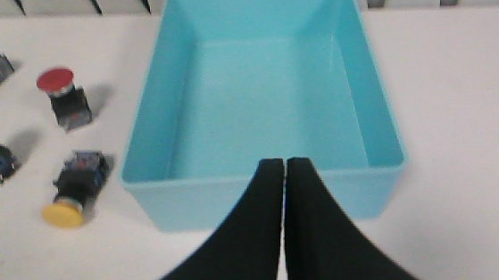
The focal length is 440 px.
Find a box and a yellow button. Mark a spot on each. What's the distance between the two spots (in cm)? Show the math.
Box: pixel (262, 71), depth ≈ 58.5 cm
Yellow button: pixel (60, 214), depth ≈ 42.3 cm
Offset across the image ≈ 23.3 cm
Depth offset = 58.5 − 42.3 = 16.2 cm
Total distance = √(offset across the image² + depth offset²) = √(23.3² + 16.2²) = 28.4 cm
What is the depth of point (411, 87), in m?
0.56
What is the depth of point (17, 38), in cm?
65.5
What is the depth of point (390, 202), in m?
0.45
